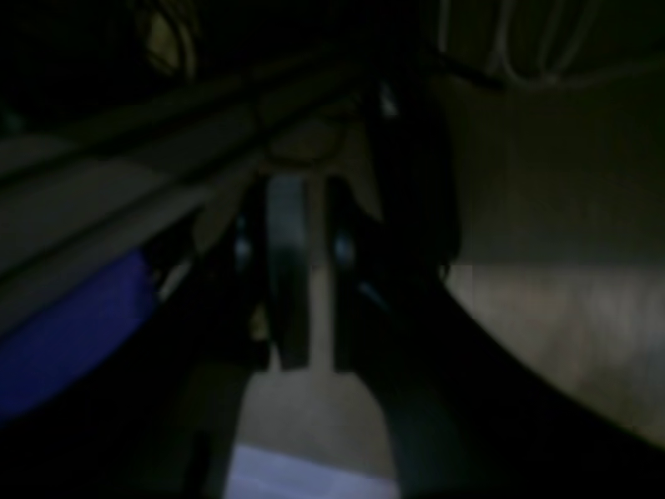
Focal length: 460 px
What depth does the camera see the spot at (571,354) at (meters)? ~0.302 meters
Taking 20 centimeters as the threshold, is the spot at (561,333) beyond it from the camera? Yep
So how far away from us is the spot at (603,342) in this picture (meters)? ~0.291 meters
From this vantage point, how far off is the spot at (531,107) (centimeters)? ~25.0 centimeters
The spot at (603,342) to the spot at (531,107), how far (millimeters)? ~153 millimeters
